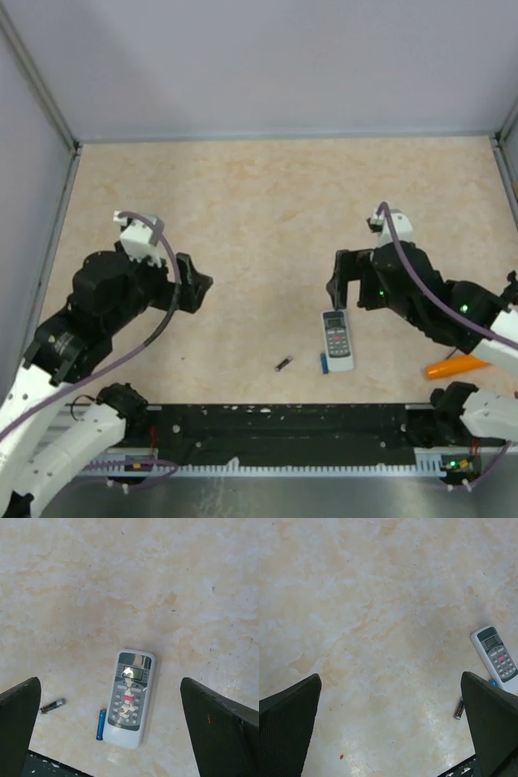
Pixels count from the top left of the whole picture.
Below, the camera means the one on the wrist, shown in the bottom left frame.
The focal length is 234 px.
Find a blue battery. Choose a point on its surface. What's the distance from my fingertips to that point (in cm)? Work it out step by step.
Where the fingertips would meet: at (110, 681), depth ≈ 14.9 cm
Blue battery: at (102, 724), depth ≈ 33.3 cm
Forward = object depth − fingertip depth = 33.3 − 14.9 = 18.4 cm
Right of the fingertips ≈ -1.7 cm
Down from the fingertips ≈ 8.7 cm
Distance = √(forward² + right² + down²) = √(18.4² + (-1.7)² + 8.7²) = 20.4 cm
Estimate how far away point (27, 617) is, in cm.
37.8
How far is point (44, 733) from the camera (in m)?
0.361
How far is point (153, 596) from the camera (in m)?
0.333
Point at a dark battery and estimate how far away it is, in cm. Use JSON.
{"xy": [52, 704], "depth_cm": 35.2}
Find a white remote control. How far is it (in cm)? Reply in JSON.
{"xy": [130, 698], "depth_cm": 31.6}
